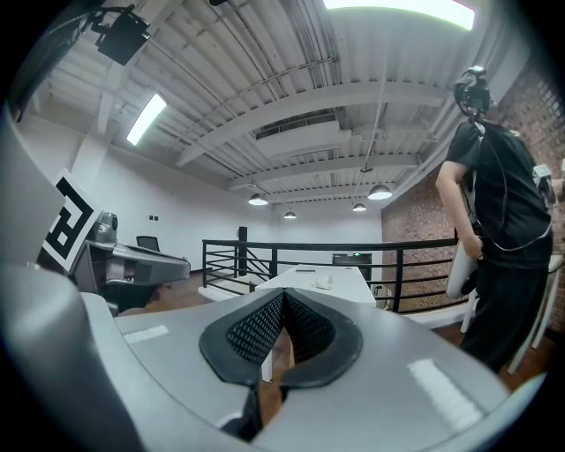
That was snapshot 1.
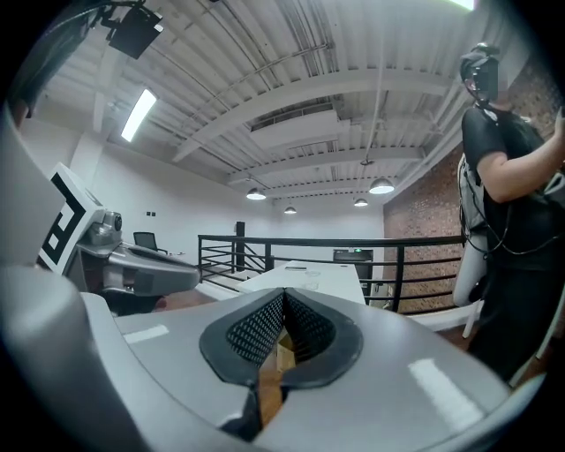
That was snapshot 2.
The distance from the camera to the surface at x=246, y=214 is 5.2 metres.
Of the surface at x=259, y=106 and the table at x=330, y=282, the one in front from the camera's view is the table at x=330, y=282.
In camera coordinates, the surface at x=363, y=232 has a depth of 5.2 metres.
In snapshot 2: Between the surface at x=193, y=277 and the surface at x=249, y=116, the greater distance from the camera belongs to the surface at x=249, y=116.
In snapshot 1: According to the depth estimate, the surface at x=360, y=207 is 4.7 metres from the camera.
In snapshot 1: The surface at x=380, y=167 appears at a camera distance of 2.6 metres.
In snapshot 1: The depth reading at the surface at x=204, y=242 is 2.2 metres.
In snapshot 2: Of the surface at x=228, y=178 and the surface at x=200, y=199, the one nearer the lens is the surface at x=200, y=199.
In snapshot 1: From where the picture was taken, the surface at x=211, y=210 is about 3.8 metres away.
